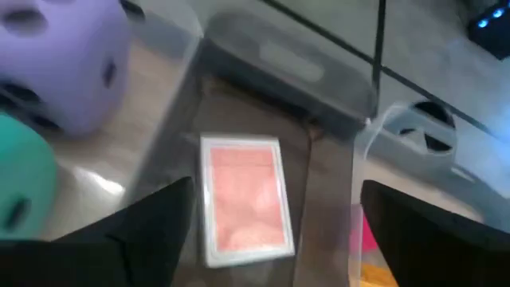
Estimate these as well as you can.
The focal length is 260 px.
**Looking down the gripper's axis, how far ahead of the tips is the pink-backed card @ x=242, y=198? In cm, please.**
Around 7.1 cm

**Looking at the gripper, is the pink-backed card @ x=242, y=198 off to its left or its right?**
Left

